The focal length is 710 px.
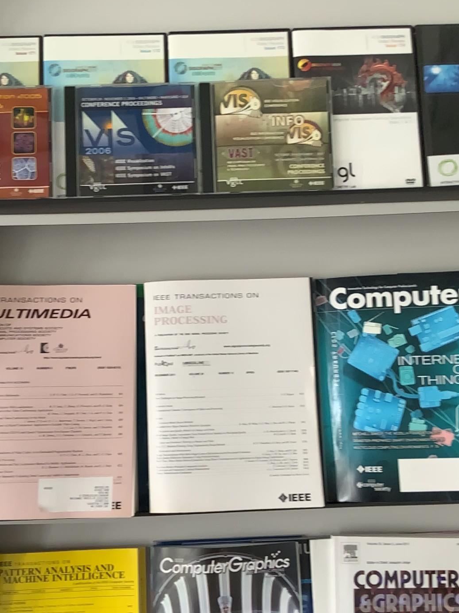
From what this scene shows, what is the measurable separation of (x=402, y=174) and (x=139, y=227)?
34 centimetres

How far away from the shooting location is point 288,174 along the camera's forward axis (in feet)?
2.48

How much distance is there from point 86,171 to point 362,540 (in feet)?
2.03

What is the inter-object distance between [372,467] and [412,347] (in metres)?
0.15

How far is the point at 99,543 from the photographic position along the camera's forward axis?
100 cm

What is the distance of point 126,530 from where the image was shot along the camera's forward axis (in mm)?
1004

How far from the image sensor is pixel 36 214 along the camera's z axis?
2.51 ft

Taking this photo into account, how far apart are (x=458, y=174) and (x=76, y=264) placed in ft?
1.54

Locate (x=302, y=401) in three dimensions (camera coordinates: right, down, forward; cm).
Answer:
(9, 11, 86)

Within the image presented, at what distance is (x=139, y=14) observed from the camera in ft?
2.61

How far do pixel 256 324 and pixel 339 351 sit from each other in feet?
0.36

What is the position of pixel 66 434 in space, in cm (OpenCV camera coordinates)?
(-19, 15, 84)

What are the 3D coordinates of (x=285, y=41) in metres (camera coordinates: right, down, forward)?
(0.06, -0.30, 0.79)

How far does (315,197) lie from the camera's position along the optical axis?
77 cm

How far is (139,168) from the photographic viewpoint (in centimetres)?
75

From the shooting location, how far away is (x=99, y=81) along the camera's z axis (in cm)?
77

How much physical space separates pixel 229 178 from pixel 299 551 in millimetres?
531

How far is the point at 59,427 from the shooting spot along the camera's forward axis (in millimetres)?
841
